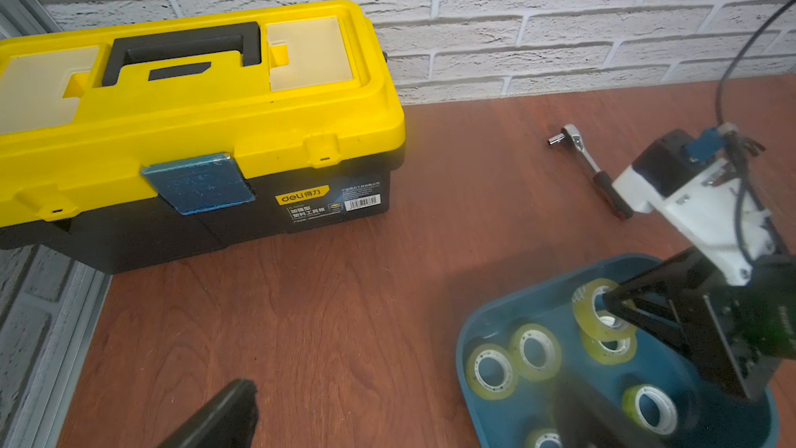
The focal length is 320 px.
Prompt: how much distance between gripper fingers and the yellow-lidded black toolbox near (155, 143)
Tell me briefly.
Response: Around 25.9cm to the yellow-lidded black toolbox near (155, 143).

